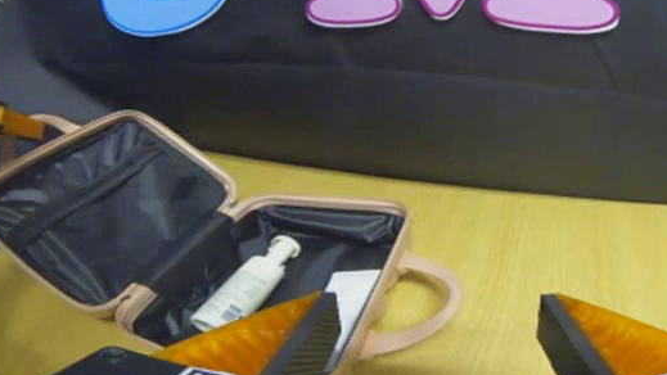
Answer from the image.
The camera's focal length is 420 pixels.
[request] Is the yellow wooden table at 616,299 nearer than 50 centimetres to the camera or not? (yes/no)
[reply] Yes
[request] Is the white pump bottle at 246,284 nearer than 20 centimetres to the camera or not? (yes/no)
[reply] No
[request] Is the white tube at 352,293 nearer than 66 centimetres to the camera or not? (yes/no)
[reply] Yes
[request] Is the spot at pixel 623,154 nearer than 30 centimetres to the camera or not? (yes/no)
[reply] No
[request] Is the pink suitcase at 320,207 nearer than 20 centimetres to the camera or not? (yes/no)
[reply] No
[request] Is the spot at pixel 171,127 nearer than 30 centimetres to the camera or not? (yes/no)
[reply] No
